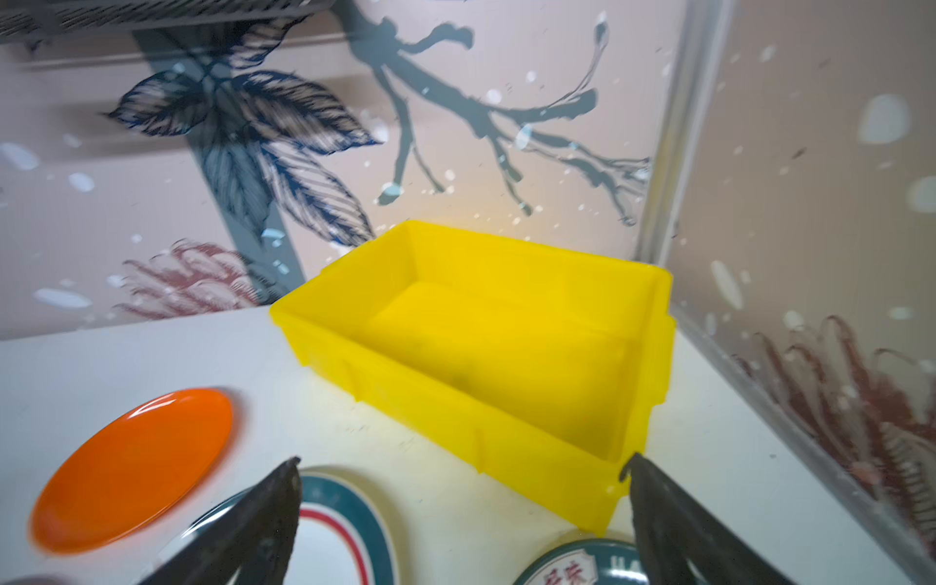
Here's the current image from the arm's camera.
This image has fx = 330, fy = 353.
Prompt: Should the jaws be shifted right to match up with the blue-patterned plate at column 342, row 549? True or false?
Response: false

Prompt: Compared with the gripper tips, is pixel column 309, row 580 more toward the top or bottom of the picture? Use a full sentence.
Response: Pixel column 309, row 580 is closer to the bottom edge than the gripper tips.

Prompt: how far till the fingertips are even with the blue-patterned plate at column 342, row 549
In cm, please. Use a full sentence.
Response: The remaining forward travel before the fingers are even with the blue-patterned plate at column 342, row 549 is 8.2 cm.

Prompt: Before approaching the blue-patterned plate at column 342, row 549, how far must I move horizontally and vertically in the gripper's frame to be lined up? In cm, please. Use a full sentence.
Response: Move the gripper 9.8 cm to the left and 19.9 cm down.

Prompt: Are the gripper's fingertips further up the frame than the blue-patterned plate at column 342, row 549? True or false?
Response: True.

